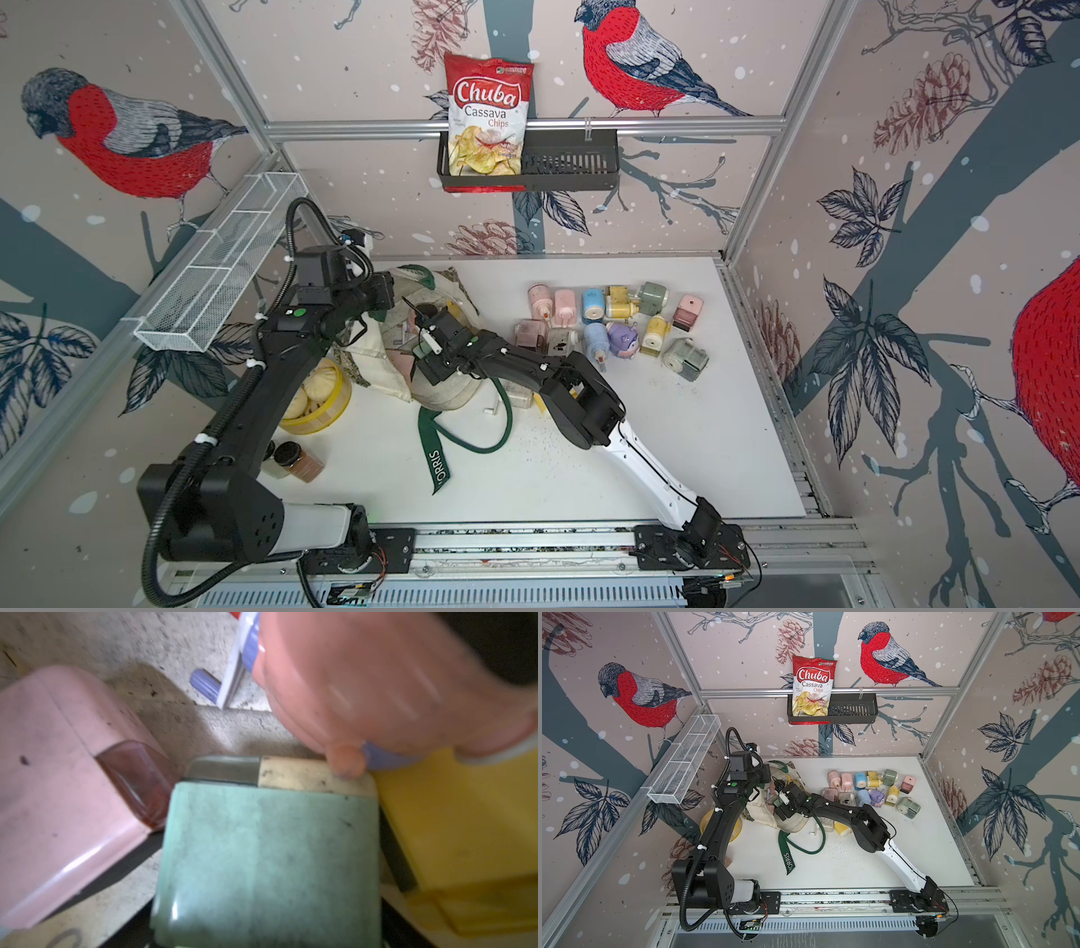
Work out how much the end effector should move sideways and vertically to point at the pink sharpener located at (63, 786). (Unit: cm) Left: 7.9 cm; up: 5.3 cm.
